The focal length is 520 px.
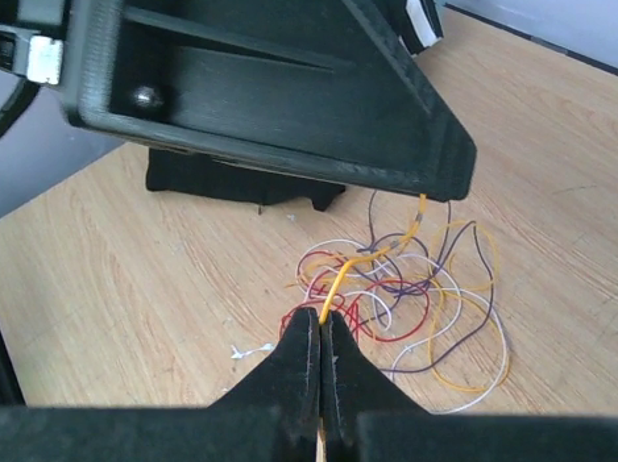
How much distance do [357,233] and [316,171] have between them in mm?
410

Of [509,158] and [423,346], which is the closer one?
[423,346]

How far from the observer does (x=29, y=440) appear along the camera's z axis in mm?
31

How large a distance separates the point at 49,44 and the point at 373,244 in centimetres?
41.8

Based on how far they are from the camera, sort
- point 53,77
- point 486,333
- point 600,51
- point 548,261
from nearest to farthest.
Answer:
point 53,77 → point 486,333 → point 548,261 → point 600,51

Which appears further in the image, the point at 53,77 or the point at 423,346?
the point at 423,346

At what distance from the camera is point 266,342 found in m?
0.46

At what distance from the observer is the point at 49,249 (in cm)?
61.0

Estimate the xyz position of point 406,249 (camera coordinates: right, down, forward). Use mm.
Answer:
(90, 17, 490)

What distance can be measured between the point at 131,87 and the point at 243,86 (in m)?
0.02

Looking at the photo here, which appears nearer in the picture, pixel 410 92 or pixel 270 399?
pixel 270 399

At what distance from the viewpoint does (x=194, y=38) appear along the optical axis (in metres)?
0.10

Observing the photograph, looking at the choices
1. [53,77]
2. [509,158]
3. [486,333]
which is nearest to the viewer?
[53,77]

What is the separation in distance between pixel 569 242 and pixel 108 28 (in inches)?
17.56

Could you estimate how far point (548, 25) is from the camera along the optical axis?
25.87 inches

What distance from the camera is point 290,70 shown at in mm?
109

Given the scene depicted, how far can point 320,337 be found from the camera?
11.5 cm

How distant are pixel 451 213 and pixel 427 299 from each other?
0.335 feet

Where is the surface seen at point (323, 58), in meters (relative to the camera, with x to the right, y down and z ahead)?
(0.002, -0.036, 0.107)

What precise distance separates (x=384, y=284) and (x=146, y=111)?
38.4 centimetres

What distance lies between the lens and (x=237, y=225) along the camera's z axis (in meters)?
0.56

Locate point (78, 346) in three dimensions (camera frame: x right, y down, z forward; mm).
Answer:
(-232, 115, 508)

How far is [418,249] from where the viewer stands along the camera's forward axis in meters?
0.49
